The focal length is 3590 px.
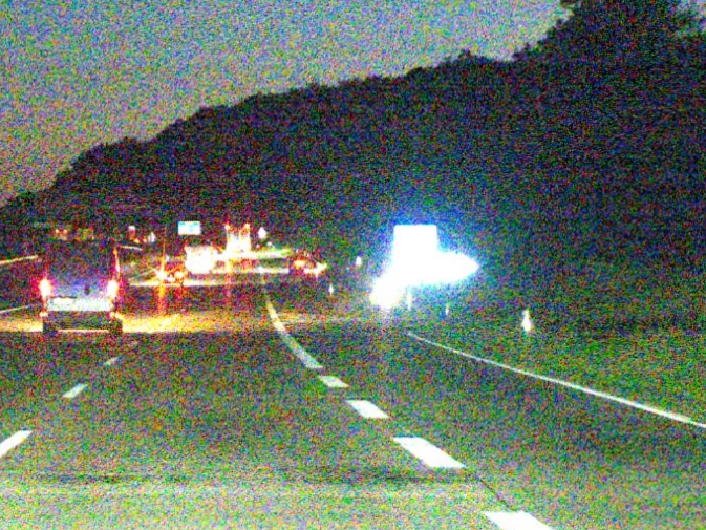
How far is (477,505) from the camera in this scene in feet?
82.8

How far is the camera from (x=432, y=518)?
2392cm

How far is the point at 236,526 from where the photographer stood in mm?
23059

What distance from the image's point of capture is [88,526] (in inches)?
910

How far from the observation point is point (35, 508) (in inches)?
967

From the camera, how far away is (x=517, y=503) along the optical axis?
25.7 m
